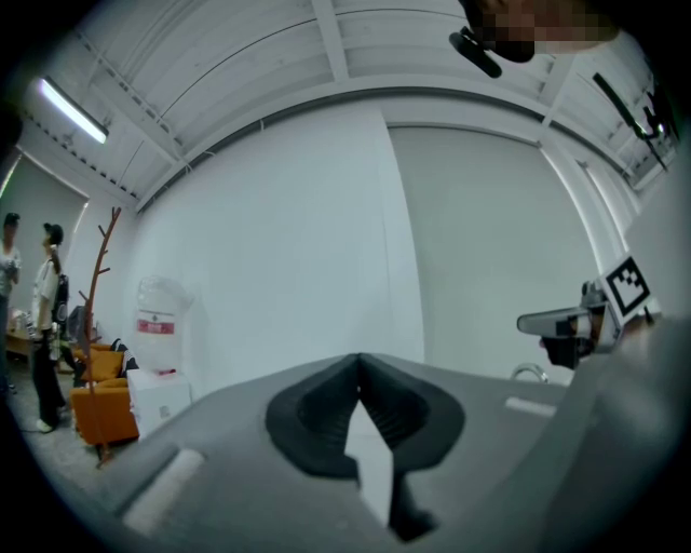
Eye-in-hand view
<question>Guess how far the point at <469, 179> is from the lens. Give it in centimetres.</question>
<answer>About 73.0 centimetres from the camera.</answer>
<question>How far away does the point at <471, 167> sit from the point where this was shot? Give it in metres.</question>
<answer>About 0.748 metres.</answer>
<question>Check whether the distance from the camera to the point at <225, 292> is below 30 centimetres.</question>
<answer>no</answer>
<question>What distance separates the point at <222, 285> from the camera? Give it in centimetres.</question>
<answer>Close to 63.0 centimetres.</answer>
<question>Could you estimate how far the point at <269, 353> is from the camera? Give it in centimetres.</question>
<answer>Close to 51.2 centimetres.</answer>
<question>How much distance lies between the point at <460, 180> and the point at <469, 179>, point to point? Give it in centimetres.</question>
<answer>~6.3 centimetres</answer>
